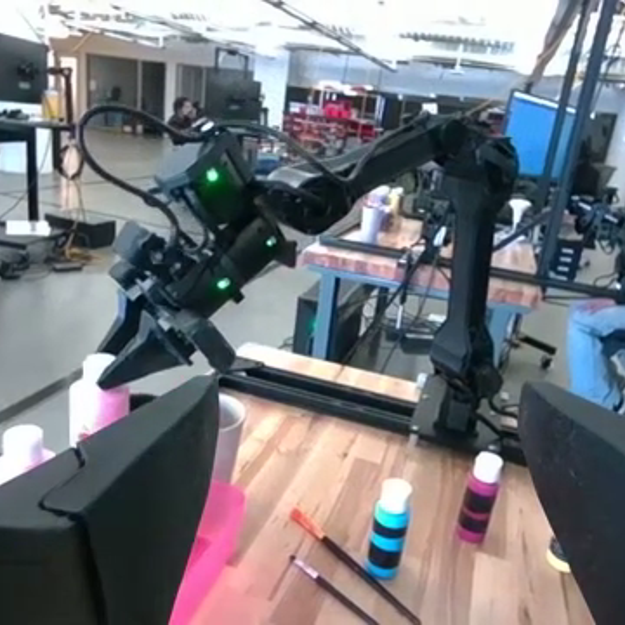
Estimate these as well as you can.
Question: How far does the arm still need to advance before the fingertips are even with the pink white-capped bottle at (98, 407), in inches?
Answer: ~12.9 inches

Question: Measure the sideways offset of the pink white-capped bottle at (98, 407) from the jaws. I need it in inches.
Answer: Left: 8.0 inches

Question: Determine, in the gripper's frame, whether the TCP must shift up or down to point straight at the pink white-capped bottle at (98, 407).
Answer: Down

